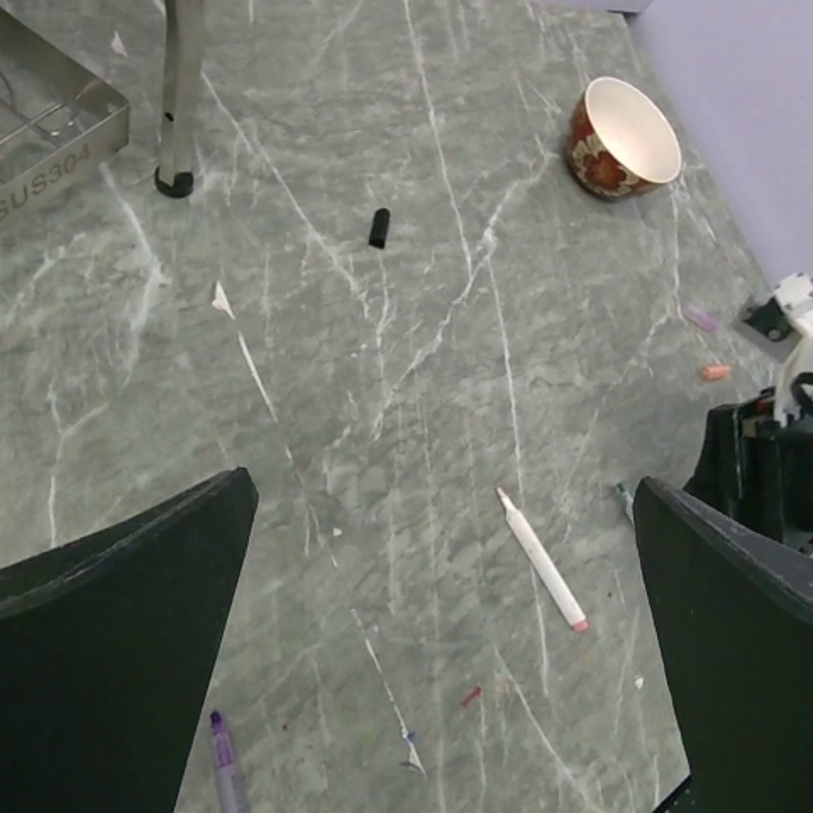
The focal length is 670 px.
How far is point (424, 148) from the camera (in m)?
0.55
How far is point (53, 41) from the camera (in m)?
0.42
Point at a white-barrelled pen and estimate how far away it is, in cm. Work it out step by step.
Position in the image: (525, 534)
Edge pixels: (497, 488), (583, 630)
Apparent size = √((583 - 497)² + (630 - 488)²) = 166 px
True size ≈ 11.4 cm
Distance from the camera = focal length × true size / apparent size = 670 × 11.4 / 166 = 46.0 cm
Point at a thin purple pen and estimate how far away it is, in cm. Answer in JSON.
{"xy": [227, 774], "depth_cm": 32.6}
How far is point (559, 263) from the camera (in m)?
0.58
